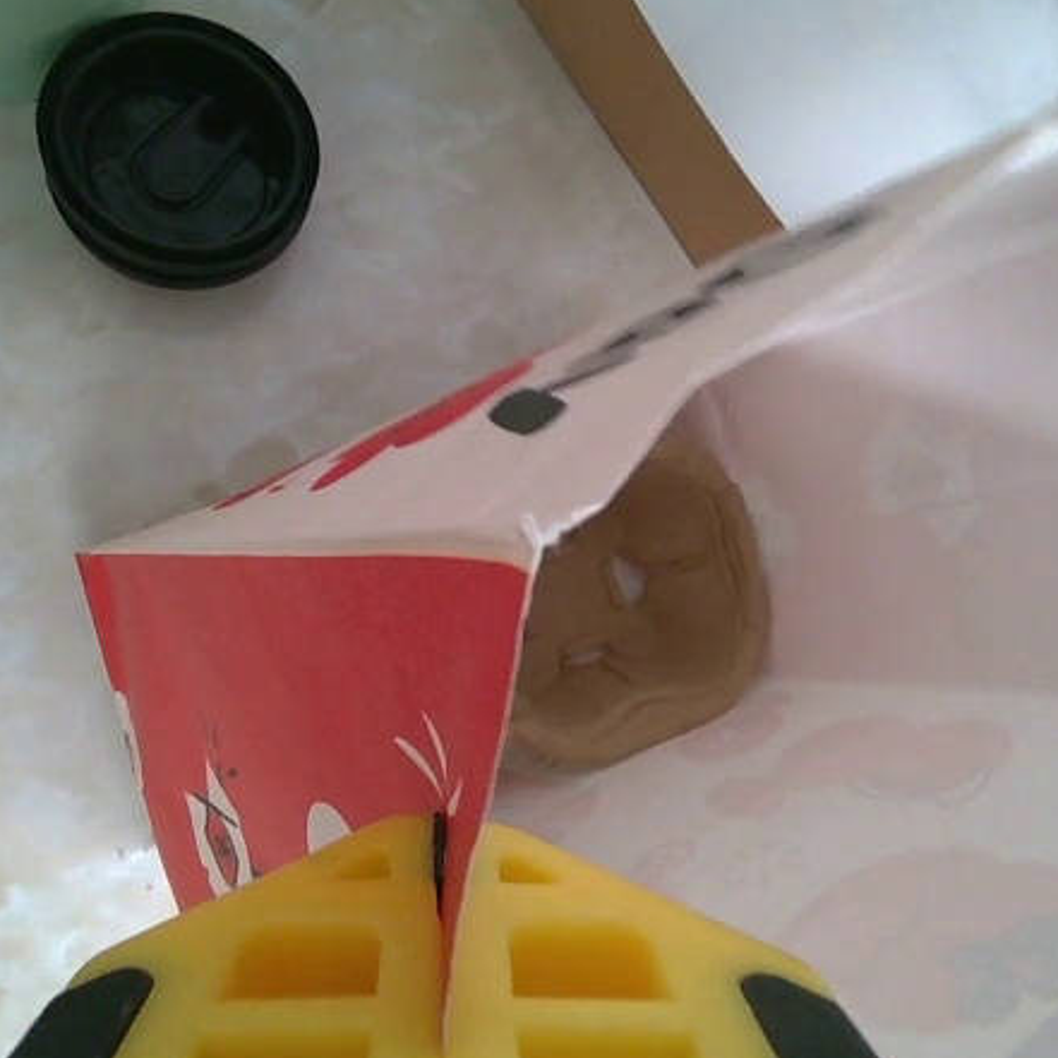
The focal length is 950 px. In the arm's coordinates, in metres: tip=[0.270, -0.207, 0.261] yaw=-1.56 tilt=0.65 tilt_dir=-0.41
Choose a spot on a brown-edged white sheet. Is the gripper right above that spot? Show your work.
Brown-edged white sheet: pixel (816, 65)
Spot straight below the gripper: (231, 713)
Gap right in the image ≈ 0.209 m
Gap up in the image ≈ 0.249 m
Image right, in the arm's axes = (cos(yaw), sin(yaw)) = (cos(-1.56), sin(-1.56)) = (0.011, -1.000)
Image up, in the arm's axes = (-sin(yaw), cos(yaw)) = (1.000, 0.011)
Move = gap right · image right + gap up · image up = 0.209 · (0.011, -1.000) + 0.249 · (1.000, 0.011) = (0.251, -0.206) m
New position = tip + move = (0.270, -0.207) + (0.251, -0.206) = (0.521, -0.413) m
Length of the move = √(0.251² + (-0.206)²) = 0.325 m
Lined up (within 0.02 m)? 0.325 ≥ 0.02, so no
